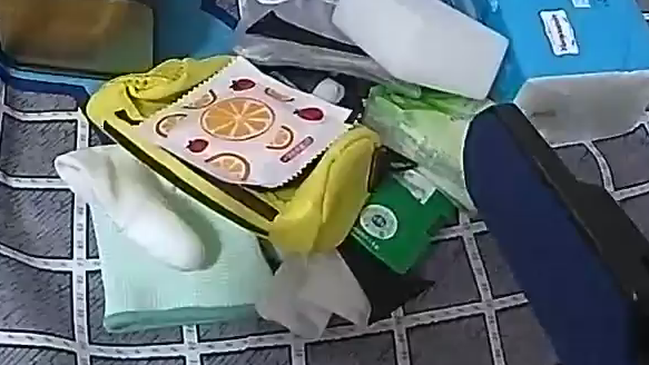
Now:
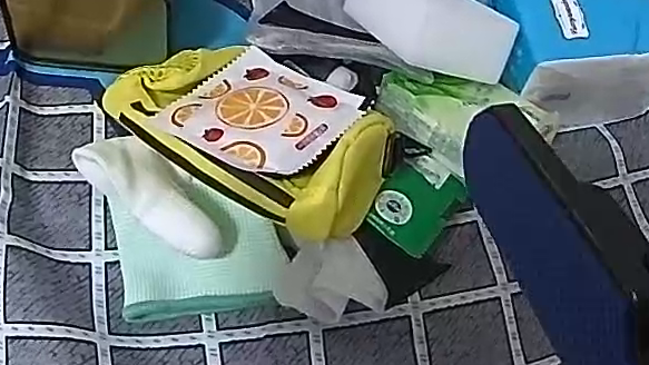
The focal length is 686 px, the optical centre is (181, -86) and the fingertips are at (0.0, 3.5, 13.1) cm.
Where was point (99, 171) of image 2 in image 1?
[82, 180]
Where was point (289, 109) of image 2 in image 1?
[275, 121]
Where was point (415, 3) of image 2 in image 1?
[404, 16]
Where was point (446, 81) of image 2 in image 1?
[434, 96]
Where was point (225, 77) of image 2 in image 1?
[211, 87]
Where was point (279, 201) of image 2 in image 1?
[263, 214]
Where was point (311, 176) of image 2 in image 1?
[295, 189]
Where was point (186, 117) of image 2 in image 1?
[170, 127]
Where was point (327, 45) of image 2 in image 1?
[315, 56]
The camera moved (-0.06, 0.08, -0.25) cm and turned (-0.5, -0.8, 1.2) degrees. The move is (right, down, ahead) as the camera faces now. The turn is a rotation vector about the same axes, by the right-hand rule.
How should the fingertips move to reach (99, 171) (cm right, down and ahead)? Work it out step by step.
In image 1: (82, 180)
Lens distortion: too large to triangulate
Estimated depth ≈ 25.7 cm
Right of the camera ≈ -3.2 cm
Down from the camera ≈ 10.2 cm
Offset = (right, down, depth) - fingertips = (-3.2, 10.2, 25.7) - (0.0, 3.5, 13.1) = (-3.2, 6.7, 12.6) cm
Between the fingers? no
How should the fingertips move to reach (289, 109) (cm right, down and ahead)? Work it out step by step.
In image 1: (275, 121)
Lens distortion: small
Corrected for the turn = (275, 121) rotated by (0.5, 0.8, -1.2) degrees = (289, 113)
Parallax in y = 113 - 109 = 4 px, too small to triangulate
Estimated depth ≈ 24.9 cm
Right of the camera ≈ 4.1 cm
Down from the camera ≈ 7.4 cm
Offset = (right, down, depth) - fingertips = (4.1, 7.4, 24.9) - (0.0, 3.5, 13.1) = (4.1, 3.9, 11.8) cm
Between the fingers? no
